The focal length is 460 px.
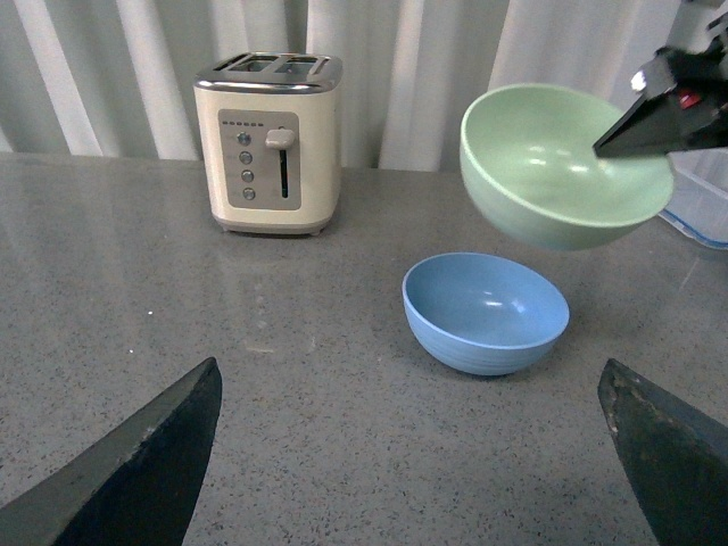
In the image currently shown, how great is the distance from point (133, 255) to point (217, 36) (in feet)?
1.22

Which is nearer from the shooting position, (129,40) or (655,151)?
(655,151)

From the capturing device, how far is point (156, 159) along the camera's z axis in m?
0.80

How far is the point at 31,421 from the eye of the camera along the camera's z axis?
31.1 centimetres

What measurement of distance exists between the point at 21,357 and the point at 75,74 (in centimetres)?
52.8

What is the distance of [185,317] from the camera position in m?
0.42

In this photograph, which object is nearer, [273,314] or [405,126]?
[273,314]

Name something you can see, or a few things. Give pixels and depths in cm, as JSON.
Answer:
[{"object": "blue bowl", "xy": [488, 313], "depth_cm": 41.5}, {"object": "green bowl", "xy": [556, 171], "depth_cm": 37.5}]

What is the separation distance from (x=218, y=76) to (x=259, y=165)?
0.309 ft

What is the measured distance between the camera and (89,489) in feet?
0.20

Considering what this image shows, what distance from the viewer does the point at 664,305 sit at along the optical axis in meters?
0.47

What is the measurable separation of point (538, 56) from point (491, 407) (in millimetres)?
572

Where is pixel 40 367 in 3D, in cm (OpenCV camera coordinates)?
(-25.6, 7.0, 35.6)

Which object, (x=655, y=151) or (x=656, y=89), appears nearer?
(x=656, y=89)

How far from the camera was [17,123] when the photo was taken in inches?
30.16

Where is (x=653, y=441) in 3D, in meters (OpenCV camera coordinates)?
(0.054, 0.030, 0.084)

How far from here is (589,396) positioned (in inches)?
13.79

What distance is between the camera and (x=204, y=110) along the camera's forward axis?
461mm
